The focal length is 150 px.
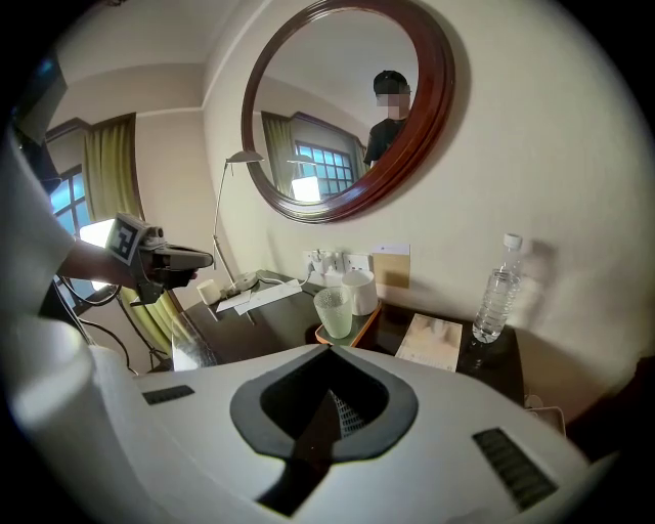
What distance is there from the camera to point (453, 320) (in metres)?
0.306

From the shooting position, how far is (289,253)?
2.178 feet

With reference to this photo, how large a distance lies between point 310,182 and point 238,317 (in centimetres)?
51.2

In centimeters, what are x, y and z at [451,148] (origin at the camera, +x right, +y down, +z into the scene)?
(22.8, -21.7, 20.5)

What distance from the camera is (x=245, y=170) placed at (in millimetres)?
664

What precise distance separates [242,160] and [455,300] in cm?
68.0

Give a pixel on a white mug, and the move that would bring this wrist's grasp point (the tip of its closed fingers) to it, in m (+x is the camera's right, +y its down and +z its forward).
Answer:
[359,290], offset (0.073, 0.005, 0.232)

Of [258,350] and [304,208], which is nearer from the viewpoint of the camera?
[258,350]

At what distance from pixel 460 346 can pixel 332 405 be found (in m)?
0.271

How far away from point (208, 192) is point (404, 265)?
1.485 meters

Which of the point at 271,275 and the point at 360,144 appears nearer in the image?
the point at 360,144

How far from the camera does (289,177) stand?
0.492m

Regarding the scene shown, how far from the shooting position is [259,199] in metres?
0.666

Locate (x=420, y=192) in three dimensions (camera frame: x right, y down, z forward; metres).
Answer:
(0.187, -0.149, 0.280)

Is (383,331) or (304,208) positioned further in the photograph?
(304,208)

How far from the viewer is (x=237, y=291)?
654mm

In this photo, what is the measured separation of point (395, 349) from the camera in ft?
0.936

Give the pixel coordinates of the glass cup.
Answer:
[332,309]

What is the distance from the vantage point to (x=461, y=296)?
0.963 ft
